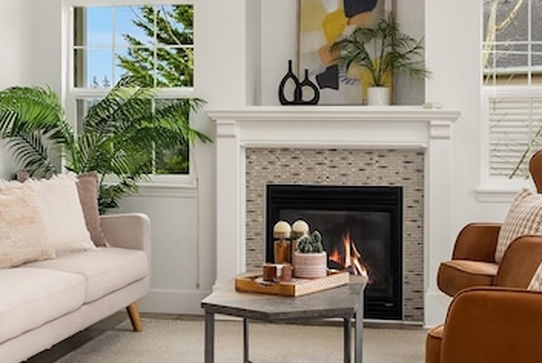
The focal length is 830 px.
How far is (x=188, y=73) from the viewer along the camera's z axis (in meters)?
5.45

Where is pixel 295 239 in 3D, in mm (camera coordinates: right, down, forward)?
(113, 263, 3831)

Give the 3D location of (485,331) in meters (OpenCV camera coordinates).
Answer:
(0.63, 0.44, 2.46)

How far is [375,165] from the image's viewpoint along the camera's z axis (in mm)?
5165

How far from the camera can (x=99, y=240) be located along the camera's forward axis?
4682mm

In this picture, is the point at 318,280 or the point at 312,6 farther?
the point at 312,6

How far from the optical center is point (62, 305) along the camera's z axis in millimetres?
3675

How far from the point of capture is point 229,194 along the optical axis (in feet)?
17.2

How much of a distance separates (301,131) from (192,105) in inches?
28.3

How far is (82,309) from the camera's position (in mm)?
3957

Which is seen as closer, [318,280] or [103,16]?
[318,280]

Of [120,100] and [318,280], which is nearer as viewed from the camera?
[318,280]

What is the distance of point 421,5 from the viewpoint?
213 inches

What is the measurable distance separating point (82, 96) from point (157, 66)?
1.79ft

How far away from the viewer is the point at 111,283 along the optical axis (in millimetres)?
4239

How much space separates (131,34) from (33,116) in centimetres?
101

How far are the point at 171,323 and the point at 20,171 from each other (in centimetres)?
130

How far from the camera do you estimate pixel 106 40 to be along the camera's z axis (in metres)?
5.54

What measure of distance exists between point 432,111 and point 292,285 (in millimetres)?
1943

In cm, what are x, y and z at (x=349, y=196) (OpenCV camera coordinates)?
(49, 9, 521)

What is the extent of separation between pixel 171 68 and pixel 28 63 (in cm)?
94
